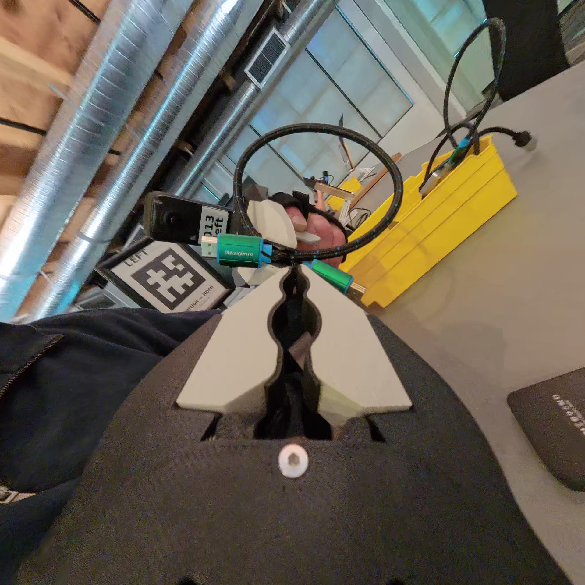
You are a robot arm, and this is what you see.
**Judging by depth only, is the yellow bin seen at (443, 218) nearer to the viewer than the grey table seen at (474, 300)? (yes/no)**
No.

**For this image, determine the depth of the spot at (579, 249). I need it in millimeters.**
241 mm.

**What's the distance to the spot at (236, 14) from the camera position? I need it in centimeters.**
250.6 cm.

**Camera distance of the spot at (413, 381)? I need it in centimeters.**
7.0 cm.

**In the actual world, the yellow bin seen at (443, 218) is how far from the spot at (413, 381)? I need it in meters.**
0.397 m.

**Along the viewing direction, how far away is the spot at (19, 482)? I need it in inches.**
7.8 in.

